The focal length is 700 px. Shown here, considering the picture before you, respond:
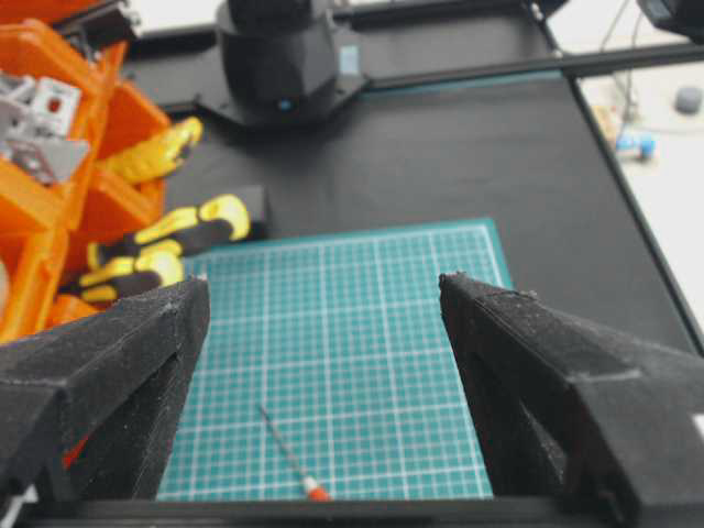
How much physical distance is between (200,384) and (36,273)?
0.270m

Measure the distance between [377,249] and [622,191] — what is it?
0.274 metres

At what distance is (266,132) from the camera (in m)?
0.821

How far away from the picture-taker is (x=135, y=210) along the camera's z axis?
46.7cm

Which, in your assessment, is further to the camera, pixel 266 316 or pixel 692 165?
pixel 692 165

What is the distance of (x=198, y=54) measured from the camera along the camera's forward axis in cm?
97.4

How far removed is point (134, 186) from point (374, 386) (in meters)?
0.232

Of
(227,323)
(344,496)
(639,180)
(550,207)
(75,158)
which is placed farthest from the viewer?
(639,180)

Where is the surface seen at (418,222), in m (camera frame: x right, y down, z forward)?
(0.080, -0.037, 0.703)

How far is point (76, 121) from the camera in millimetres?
382

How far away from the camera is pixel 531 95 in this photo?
2.761 ft

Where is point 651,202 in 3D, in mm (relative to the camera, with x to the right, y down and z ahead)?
(1019, -184, 2275)

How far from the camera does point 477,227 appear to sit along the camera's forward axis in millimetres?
665

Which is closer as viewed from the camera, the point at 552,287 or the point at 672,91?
the point at 552,287

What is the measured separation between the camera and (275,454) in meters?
0.503

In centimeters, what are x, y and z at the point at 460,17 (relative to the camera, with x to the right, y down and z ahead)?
(17.5, -35.0, 100.9)

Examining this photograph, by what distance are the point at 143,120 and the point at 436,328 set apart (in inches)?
11.30

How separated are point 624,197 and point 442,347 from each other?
0.295 meters

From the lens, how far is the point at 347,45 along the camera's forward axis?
3.005 feet

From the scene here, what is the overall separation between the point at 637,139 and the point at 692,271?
618 millimetres

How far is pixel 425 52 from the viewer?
0.950m

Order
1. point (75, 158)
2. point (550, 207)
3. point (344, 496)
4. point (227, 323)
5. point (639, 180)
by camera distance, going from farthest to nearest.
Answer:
point (639, 180) > point (550, 207) > point (227, 323) > point (344, 496) > point (75, 158)
